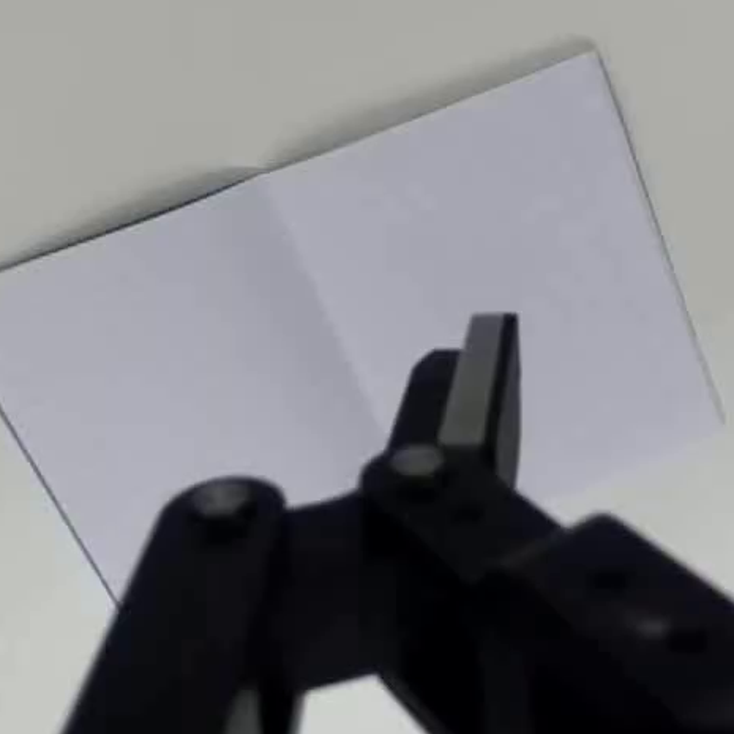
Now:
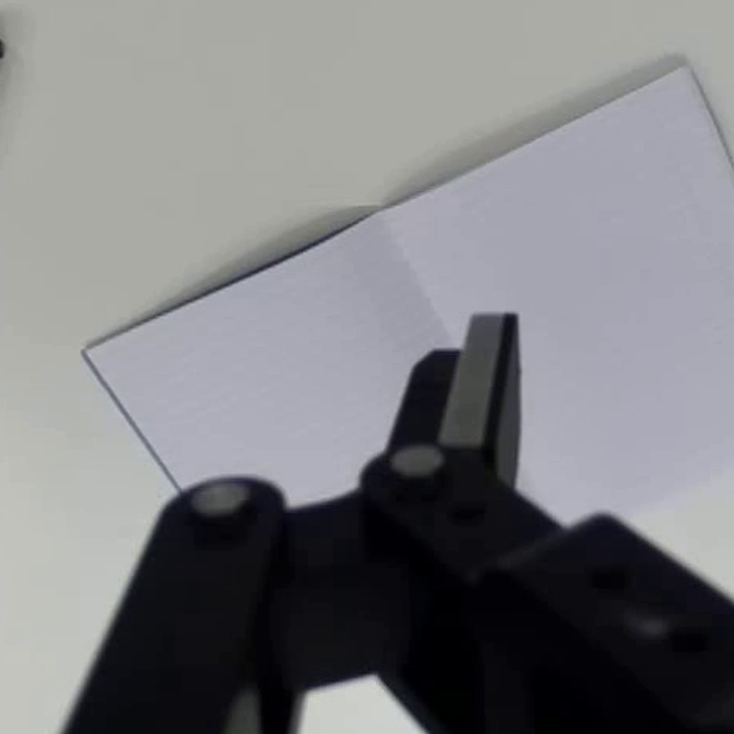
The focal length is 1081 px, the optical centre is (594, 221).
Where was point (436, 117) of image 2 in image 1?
[327, 80]
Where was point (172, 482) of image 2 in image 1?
[21, 442]
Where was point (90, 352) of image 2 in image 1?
out of view
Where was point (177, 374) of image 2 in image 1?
[34, 328]
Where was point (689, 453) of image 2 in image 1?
[569, 453]
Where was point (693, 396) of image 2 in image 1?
[577, 394]
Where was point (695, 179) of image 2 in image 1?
[592, 168]
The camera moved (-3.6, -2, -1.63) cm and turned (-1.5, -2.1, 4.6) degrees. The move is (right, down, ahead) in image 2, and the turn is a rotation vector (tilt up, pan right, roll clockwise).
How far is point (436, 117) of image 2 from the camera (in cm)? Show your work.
Match in image 1: (327, 80)
Lens distortion: small
Without the rotation = (327, 80) rotated by (1.5, 2.1, -4.6) degrees = (356, 73)
Parallax in x = 356 - 436 = -80 px
Pixels from centre = 356 - 594 = -238 px
Depth = (focal length · move right - pixels from centre · move ahead) / parallax = (1081 · (-3.6) - (-238) · (-1.63)) / (-80) = (-3891.6 - 387.94) / (-80) = -4279.54 / (-80) = 53.5 cm
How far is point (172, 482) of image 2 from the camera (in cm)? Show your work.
Match in image 1: (21, 442)
Lens distortion: small
Without the rotation = (21, 442) rotated by (1.5, 2.1, -4.6) degrees = (92, 451)
Parallax in x = 92 - 172 = -80 px
Pixels from centre = 92 - 594 = -502 px
Depth = (focal length · move right - pixels from centre · move ahead) / parallax = (1081 · (-3.6) - (-502) · (-1.63)) / (-80) = (-3891.6 - 818.26) / (-80) = -4709.86 / (-80) = 58.9 cm
